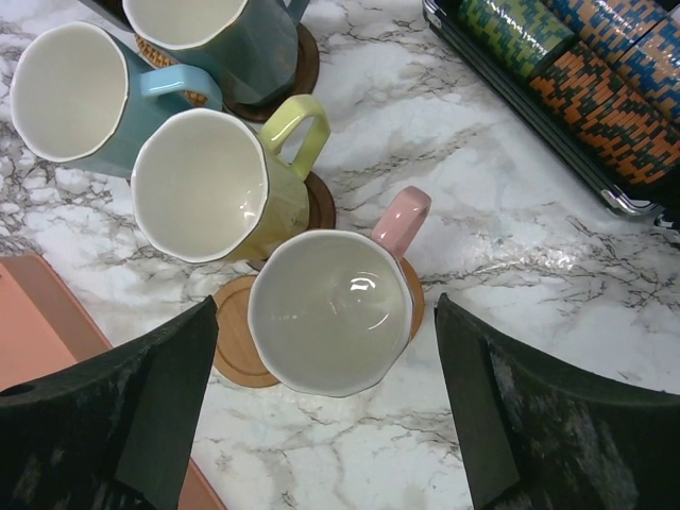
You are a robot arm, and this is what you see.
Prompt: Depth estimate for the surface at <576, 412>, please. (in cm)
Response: ~6 cm

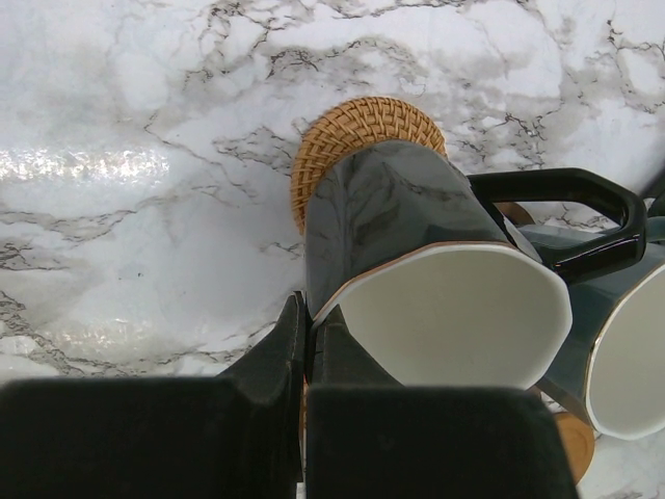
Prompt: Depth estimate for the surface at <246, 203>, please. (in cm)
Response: ~21 cm

